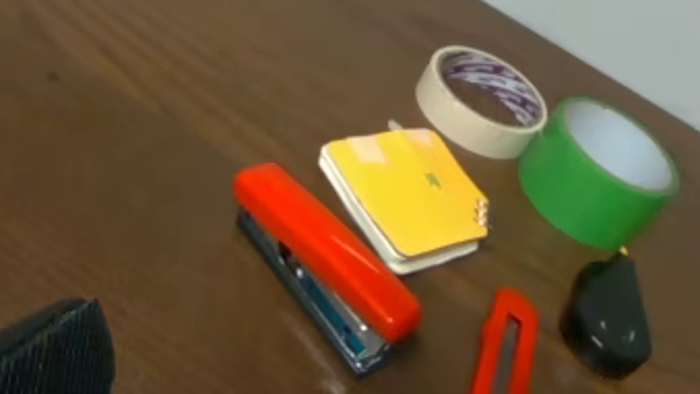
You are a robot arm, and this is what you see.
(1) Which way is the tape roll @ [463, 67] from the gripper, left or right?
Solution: right
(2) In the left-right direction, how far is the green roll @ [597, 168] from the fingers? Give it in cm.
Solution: 9.8 centimeters to the right
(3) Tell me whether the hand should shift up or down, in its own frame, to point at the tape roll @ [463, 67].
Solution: down
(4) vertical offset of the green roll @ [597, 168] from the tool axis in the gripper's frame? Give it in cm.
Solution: 12.2 centimeters down
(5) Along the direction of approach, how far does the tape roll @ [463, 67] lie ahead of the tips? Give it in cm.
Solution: 37.9 centimeters
